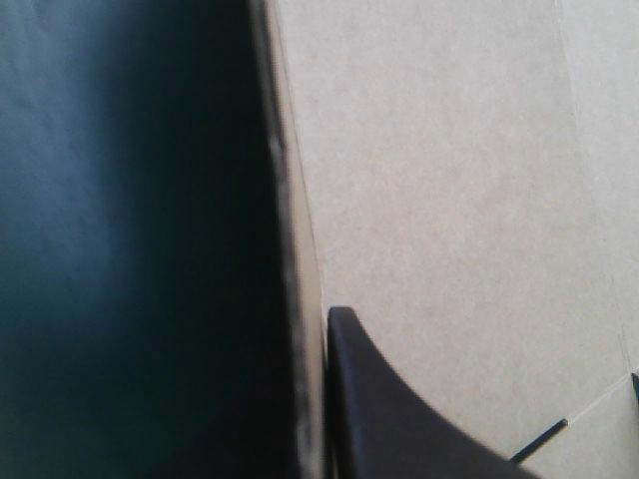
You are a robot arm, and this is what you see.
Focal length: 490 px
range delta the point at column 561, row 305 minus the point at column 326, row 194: 4.6 centimeters
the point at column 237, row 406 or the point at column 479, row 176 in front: the point at column 237, row 406
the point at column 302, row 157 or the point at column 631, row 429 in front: the point at column 302, row 157
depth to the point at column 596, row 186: 29.5 centimeters
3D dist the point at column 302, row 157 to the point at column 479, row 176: 10.1 centimeters
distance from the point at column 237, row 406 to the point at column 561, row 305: 23.6 centimeters
